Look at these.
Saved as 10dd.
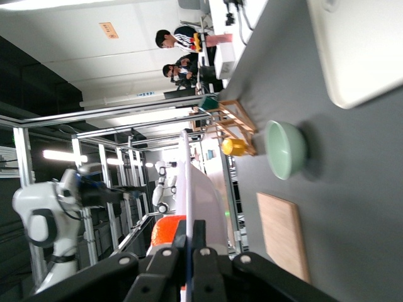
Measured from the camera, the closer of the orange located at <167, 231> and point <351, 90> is the orange located at <167, 231>.
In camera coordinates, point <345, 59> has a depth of 35.9 cm.
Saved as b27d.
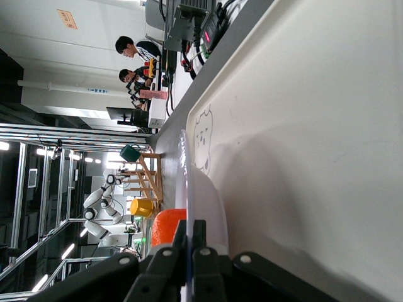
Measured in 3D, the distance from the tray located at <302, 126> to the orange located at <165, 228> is 13.4 cm.
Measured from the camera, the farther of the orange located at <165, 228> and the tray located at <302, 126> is the orange.
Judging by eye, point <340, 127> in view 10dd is 40.1 cm from the camera.
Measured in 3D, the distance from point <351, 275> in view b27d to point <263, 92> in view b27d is 13.5 cm.
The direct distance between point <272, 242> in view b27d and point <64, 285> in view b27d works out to 12.5 cm.
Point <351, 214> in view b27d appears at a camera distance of 10.7 cm.
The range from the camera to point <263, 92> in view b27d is 19.3 cm.
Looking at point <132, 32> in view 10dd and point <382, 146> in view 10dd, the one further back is point <132, 32> in view 10dd.
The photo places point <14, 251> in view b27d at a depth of 72.2 cm.
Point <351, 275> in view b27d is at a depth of 10.4 cm.
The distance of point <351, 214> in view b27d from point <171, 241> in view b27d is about 13.3 cm.
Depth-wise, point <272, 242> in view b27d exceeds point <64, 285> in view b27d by 7.1 cm.
